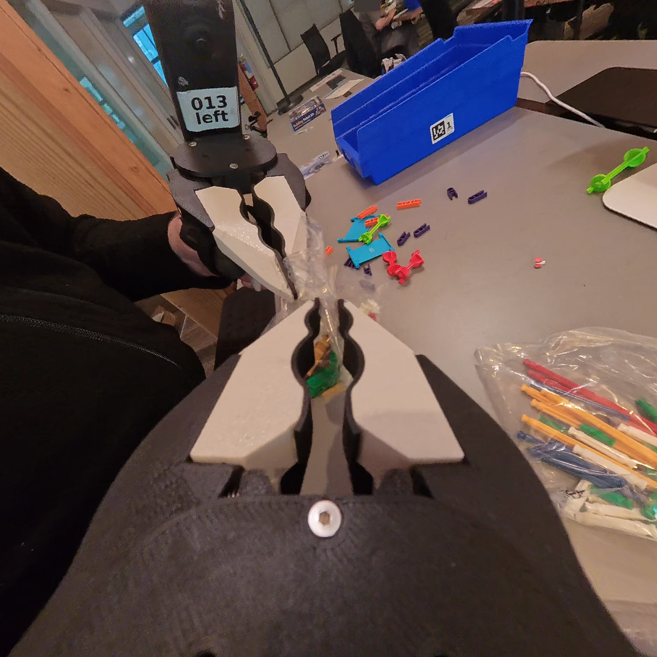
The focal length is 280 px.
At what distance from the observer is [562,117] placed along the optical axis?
0.40 m

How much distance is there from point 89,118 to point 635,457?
0.91 meters

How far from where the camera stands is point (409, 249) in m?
0.38

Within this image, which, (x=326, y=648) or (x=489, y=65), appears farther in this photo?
(x=489, y=65)

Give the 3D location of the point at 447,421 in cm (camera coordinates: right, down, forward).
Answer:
(3.1, 2.4, 7.2)

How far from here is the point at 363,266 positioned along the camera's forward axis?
1.312ft

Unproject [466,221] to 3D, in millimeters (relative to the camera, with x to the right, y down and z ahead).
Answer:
(181, -140, 361)

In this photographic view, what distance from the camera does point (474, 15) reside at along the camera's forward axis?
2087 millimetres

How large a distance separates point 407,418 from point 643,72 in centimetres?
63.3

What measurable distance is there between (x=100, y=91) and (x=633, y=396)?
4869 millimetres

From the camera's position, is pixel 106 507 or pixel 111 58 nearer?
pixel 106 507

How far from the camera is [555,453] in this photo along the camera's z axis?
0.19 m

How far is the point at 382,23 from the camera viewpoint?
328.3cm

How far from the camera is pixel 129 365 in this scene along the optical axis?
0.26 meters

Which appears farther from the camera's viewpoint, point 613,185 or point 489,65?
point 489,65

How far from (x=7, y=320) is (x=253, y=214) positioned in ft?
0.63

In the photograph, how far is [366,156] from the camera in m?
0.48

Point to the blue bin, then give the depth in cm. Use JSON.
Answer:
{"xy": [426, 117], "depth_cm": 45.4}
